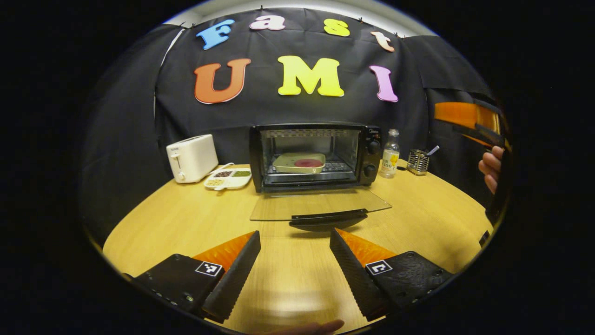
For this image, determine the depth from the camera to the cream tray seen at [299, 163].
around 40.4 cm
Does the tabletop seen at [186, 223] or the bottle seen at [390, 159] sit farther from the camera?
the bottle
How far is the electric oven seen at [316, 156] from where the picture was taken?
around 45.4 cm
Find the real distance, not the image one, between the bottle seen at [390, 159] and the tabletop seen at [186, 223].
around 59.3 cm
